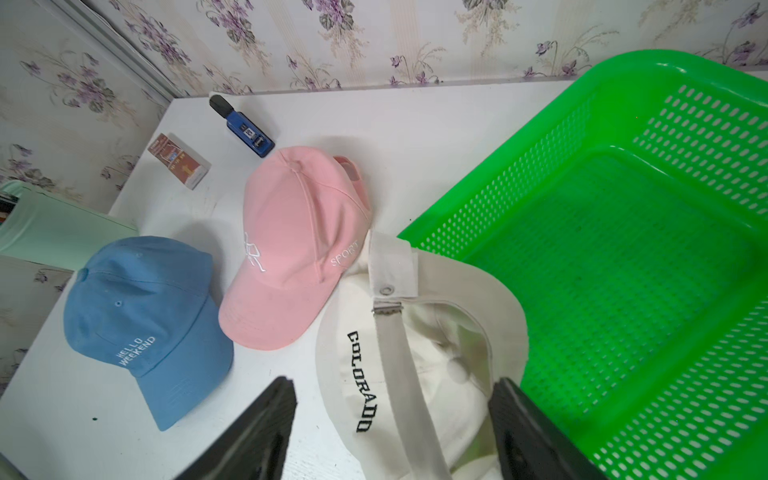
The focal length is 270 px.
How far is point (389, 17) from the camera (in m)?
0.419
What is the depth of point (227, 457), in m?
0.064
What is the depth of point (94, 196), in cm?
60.7
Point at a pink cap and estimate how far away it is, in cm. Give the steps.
Location: (308, 207)
Endpoints: (277, 348), (319, 150)
Size in pixels = √((319 - 277)² + (348 - 150)²) = 202 px
Real size ≈ 25.0 cm
Distance = focal length × real size / size in pixels = 270 × 25.0 / 202 = 33.4 cm
